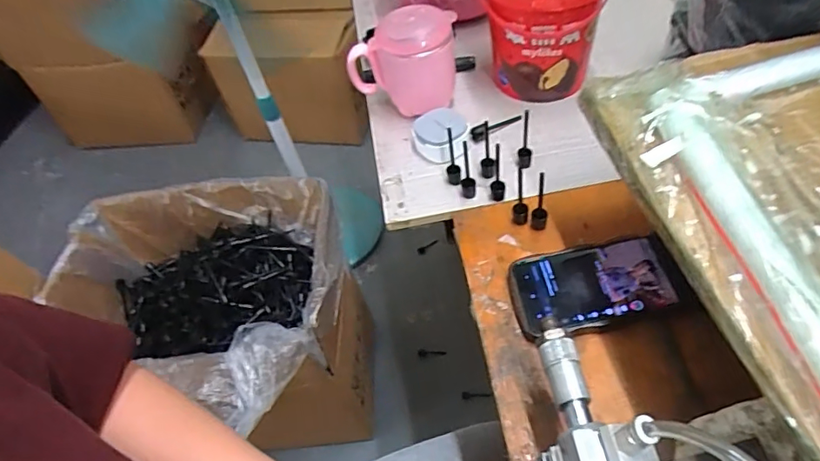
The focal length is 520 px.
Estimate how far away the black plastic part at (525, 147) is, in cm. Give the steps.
Endpoints: (526, 109), (525, 169)
Real size ≈ 5.7 cm
Size in the image = √((526 - 525)² + (169 - 109)²) = 60 px
Distance from the camera = focal length · real size / size in the image = 520 · 5.7 / 60 = 49.4 cm
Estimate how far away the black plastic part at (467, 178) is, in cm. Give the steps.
Endpoints: (466, 140), (465, 198)
Real size ≈ 5.4 cm
Size in the image = √((466 - 465)² + (198 - 140)²) = 58 px
Distance from the camera = focal length · real size / size in the image = 520 · 5.4 / 58 = 48.4 cm
